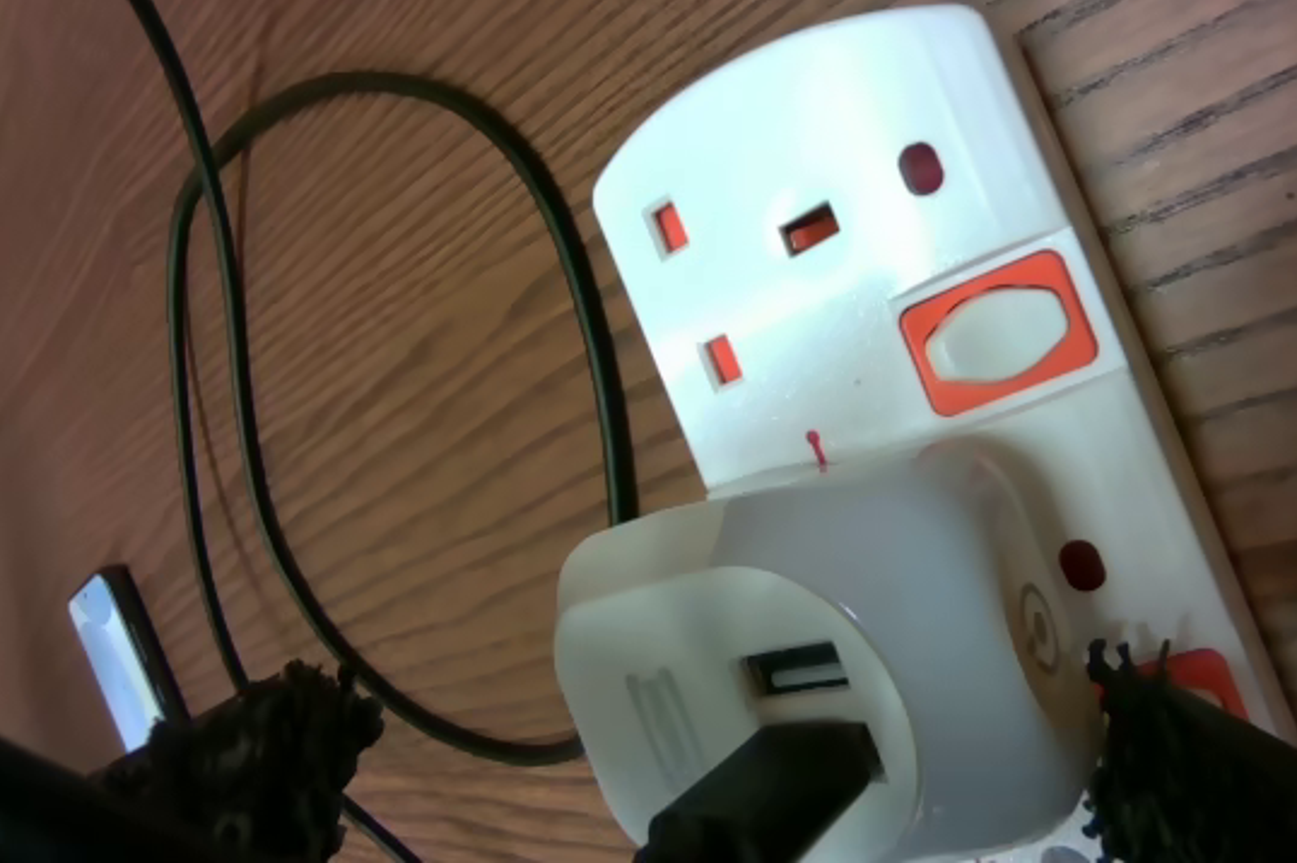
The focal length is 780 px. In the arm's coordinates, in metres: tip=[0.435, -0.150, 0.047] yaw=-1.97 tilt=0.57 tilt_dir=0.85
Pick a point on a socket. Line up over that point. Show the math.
Socket: pixel (818, 141)
Going straight down, the gripper lands at: (734, 712)
Error right in the image ≈ -0.005 m (measured in the arm's xy plane; from this camera angle, the point appears right of the landing spot)
Error up in the image ≈ 0.068 m
Image right, in the arm's axes = (cos(yaw), sin(yaw)) = (cos(-1.97), sin(-1.97)) = (-0.389, -0.921)
Image up, in the arm's axes = (-sin(yaw), cos(yaw)) = (0.921, -0.389)
Move = error right × image right + error up × image up = -0.005 × (-0.389, -0.921) + 0.068 × (0.921, -0.389) = (0.065, -0.022) m
New position = tip + move = (0.435, -0.150) + (0.065, -0.022) = (0.500, -0.172) m
Distance to move = √(0.065² + (-0.022)²) = 0.069 m
Lined up before the move (within 0.02 m)? 0.069 ≥ 0.02, so no
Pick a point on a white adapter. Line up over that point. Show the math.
White adapter: pixel (789, 596)
Going straight down, the gripper lands at: (734, 712)
Error right in the image ≈ 0.009 m
Error up in the image ≈ 0.020 m
Image right, in the arm's axes = (cos(yaw), sin(yaw)) = (cos(-1.97), sin(-1.97)) = (-0.389, -0.921)
Image up, in the arm's axes = (-sin(yaw), cos(yaw)) = (0.921, -0.389)
Move = error right × image right + error up × image up = 0.009 × (-0.389, -0.921) + 0.020 × (0.921, -0.389) = (0.015, -0.016) m
New position = tip + move = (0.435, -0.150) + (0.015, -0.016) = (0.450, -0.166) m
Distance to move = √(0.015² + (-0.016)²) = 0.022 m
Lined up before the move (within 0.02 m)? 0.022 ≥ 0.02, so no
